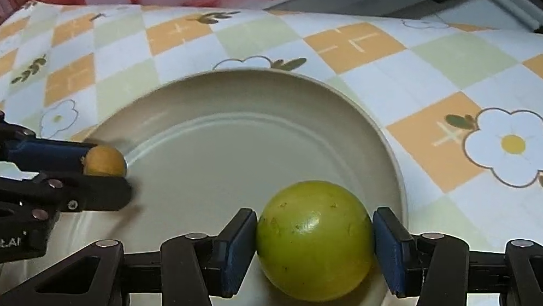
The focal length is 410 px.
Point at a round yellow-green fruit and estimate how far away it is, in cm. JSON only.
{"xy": [314, 240], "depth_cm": 12.6}
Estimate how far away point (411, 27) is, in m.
0.300
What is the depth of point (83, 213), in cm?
20.7
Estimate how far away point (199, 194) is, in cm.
21.0
